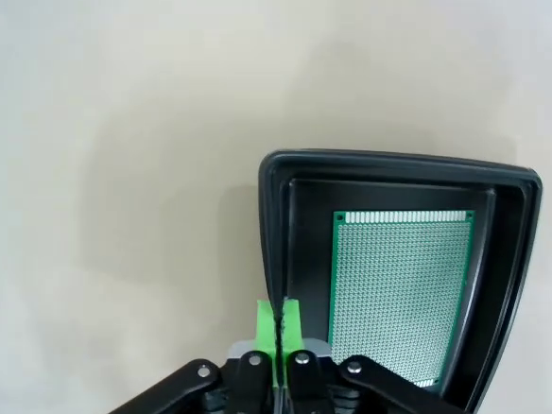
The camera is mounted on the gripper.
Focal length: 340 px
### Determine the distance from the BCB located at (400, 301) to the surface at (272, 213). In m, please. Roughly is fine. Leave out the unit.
0.09

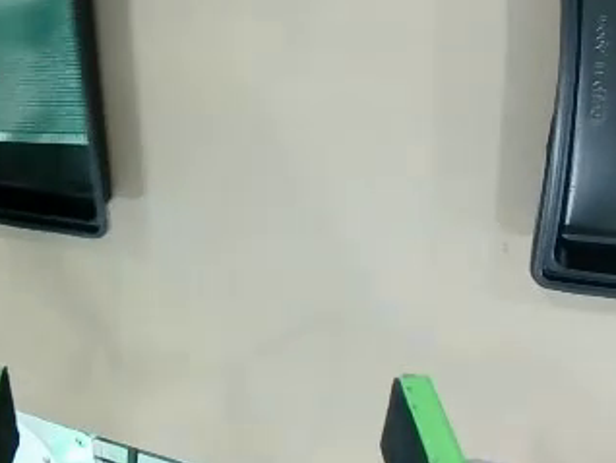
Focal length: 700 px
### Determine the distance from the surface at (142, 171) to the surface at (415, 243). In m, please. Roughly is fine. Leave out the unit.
0.15

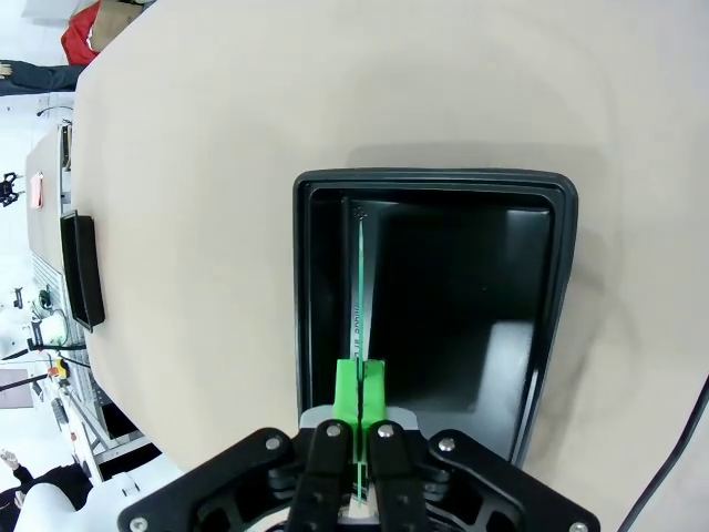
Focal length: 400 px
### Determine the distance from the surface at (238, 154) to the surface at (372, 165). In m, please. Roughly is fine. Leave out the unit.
0.12

